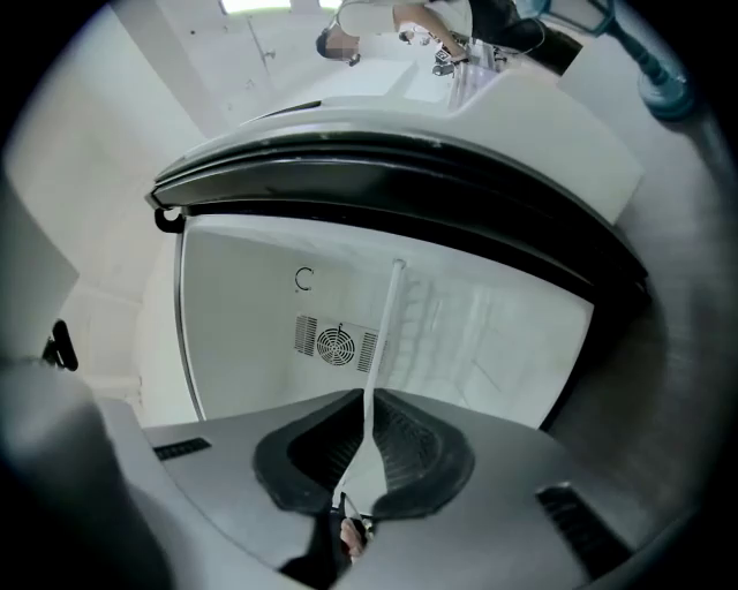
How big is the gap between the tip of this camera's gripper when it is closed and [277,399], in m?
0.38

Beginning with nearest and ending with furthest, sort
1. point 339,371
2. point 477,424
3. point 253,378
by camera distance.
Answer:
point 477,424, point 253,378, point 339,371

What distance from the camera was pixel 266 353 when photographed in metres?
0.32

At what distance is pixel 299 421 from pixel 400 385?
1.080ft

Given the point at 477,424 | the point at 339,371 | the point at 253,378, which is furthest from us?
the point at 339,371

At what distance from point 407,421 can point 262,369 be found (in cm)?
35.4

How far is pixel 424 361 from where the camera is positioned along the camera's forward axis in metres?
0.33

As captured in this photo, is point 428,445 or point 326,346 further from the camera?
point 326,346

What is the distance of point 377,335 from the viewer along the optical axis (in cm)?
33.8

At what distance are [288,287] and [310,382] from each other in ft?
0.74

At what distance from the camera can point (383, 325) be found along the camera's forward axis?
328mm

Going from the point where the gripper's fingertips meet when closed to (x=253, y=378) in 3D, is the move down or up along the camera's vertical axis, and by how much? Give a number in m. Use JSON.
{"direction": "down", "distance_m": 0.103}

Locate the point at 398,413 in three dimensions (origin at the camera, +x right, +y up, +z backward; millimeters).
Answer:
(15, -56, -76)

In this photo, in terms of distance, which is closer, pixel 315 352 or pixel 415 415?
pixel 415 415

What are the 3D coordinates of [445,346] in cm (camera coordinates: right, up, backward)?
(14.9, -9.2, -31.6)

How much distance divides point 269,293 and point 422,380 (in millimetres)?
353

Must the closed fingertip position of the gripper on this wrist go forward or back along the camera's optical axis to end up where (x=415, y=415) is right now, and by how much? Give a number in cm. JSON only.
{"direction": "back", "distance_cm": 3.7}

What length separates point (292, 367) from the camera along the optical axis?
37.9cm

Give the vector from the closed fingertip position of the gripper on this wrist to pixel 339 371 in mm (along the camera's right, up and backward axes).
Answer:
(-57, -106, -257)

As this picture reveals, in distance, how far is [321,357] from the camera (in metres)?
0.36

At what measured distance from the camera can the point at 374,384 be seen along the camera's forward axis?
1.149 ft

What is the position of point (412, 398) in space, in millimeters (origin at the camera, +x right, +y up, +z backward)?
(24, -54, -87)

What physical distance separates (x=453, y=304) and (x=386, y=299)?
123 millimetres

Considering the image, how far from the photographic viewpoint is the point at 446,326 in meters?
0.31

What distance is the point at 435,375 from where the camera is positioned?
0.33 m
